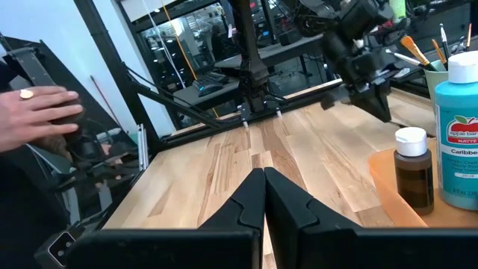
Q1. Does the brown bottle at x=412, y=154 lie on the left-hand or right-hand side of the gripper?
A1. right

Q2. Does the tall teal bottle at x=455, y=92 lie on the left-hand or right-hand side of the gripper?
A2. right

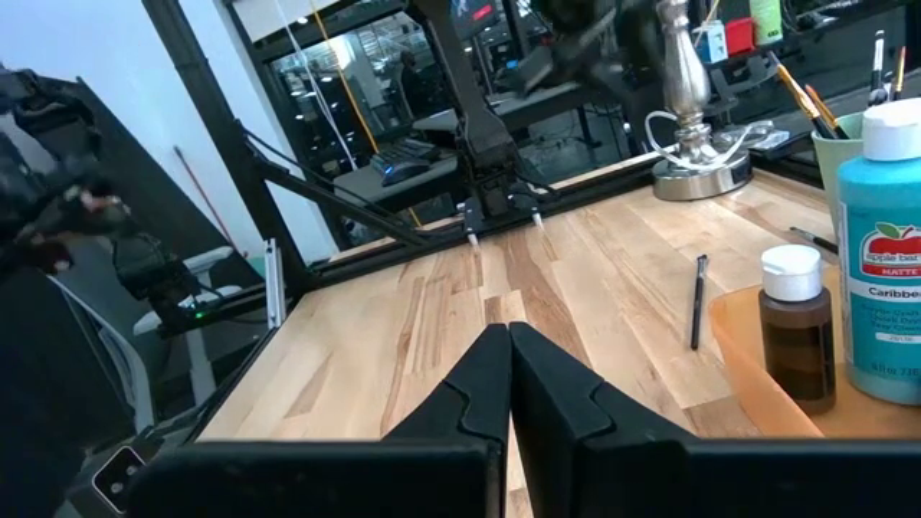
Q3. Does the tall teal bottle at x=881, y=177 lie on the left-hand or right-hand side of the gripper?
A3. right

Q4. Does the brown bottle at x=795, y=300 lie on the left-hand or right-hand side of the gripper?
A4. right

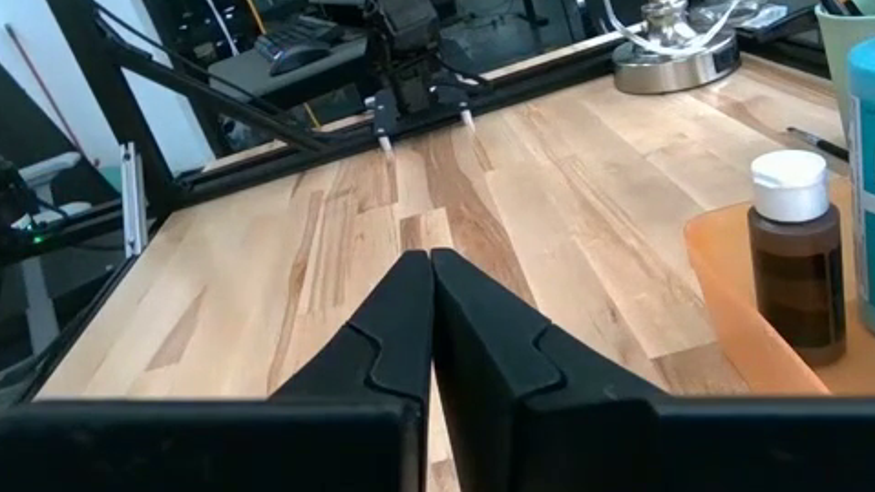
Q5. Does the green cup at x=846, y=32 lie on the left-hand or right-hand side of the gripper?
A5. right

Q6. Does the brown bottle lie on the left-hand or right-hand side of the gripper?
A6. right

